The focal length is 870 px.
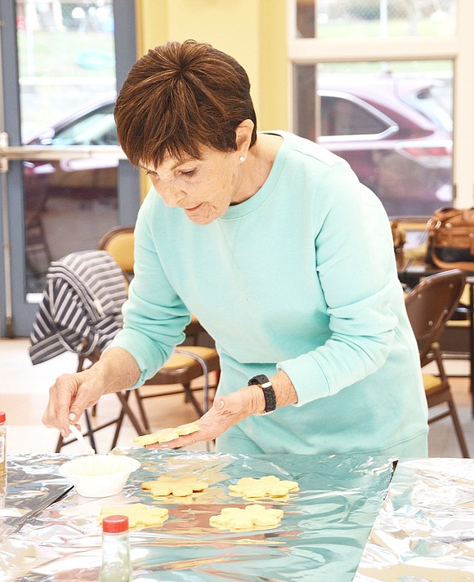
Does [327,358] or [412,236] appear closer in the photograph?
[327,358]

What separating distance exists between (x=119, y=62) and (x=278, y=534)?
17.0 ft

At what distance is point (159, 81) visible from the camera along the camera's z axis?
1.42 meters

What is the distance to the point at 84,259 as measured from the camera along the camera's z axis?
11.8 ft

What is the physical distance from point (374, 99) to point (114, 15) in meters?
1.89

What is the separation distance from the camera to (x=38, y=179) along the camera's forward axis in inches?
247

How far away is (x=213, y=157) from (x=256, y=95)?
4431 millimetres

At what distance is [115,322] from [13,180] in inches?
120

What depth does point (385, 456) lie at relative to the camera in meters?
1.68

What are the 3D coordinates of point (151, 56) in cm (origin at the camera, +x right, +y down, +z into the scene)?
(-14, -39, 146)

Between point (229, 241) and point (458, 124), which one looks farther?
point (458, 124)

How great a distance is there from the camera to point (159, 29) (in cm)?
594

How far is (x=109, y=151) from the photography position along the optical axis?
6117 mm

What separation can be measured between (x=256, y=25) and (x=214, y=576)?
16.2ft

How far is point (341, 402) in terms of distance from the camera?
1.75 meters

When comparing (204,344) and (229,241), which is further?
(204,344)

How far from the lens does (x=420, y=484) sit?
1525mm

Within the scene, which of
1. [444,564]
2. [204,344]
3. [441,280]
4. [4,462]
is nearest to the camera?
[444,564]

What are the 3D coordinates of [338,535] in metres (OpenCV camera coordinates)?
(0.16, 0.37, 1.33)

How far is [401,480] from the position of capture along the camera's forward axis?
1545mm

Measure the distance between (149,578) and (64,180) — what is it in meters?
5.33

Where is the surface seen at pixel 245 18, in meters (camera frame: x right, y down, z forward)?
(0.06, -1.77, 5.67)

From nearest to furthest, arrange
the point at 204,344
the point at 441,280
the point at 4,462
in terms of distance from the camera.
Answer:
the point at 4,462 < the point at 441,280 < the point at 204,344
